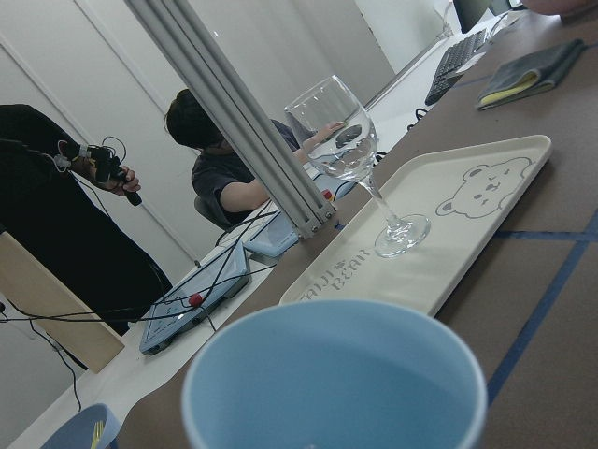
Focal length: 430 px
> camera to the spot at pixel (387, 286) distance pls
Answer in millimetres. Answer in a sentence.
The z-distance from the camera to the spot at pixel (387, 286) is 444 mm.
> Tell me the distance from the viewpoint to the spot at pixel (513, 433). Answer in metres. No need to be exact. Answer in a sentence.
From the lens, the spot at pixel (513, 433) is about 0.26 m away.
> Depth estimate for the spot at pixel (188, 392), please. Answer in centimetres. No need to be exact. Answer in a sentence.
The camera is separated from the spot at pixel (188, 392) by 15 cm.
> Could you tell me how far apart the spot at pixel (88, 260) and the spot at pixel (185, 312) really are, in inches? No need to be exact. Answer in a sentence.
The spot at pixel (88, 260) and the spot at pixel (185, 312) sit about 18 in from each other.
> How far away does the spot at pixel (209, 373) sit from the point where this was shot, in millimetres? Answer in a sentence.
From where the picture was taken, the spot at pixel (209, 373) is about 163 mm away.
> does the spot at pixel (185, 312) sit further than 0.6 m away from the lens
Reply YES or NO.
YES
